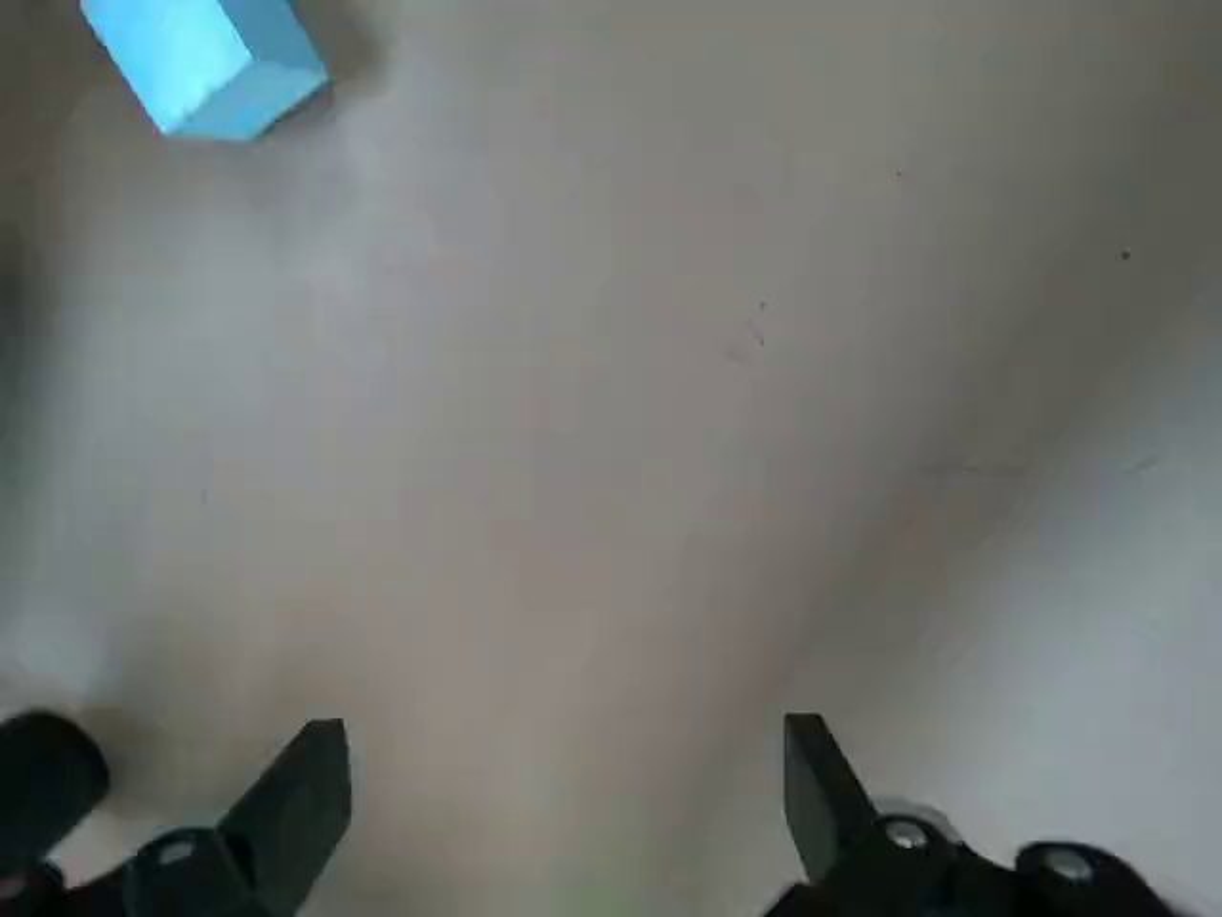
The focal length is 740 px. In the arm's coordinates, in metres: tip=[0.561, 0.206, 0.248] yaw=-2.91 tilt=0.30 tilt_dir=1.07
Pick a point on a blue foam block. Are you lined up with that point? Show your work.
Blue foam block: pixel (214, 67)
Spot straight below the gripper: (695, 411)
Error right in the picture ≈ -0.201 m
Error up in the picture ≈ 0.158 m
Picture right, in the arm's axes = (cos(yaw), sin(yaw)) = (cos(-2.91), sin(-2.91)) = (-0.973, -0.230)
Picture up, in the arm's axes = (-sin(yaw), cos(yaw)) = (0.230, -0.973)
Move = error right * picture right + error up * picture up = -0.201 * (-0.973, -0.230) + 0.158 * (0.230, -0.973) = (0.232, -0.108) m
New position = tip + move = (0.561, 0.206) + (0.232, -0.108) = (0.793, 0.098) m
Length of the move = sqrt(0.232^2 + (-0.108)^2) = 0.256 m
Lined up (within 0.02 m)? 0.256 >= 0.02, so no
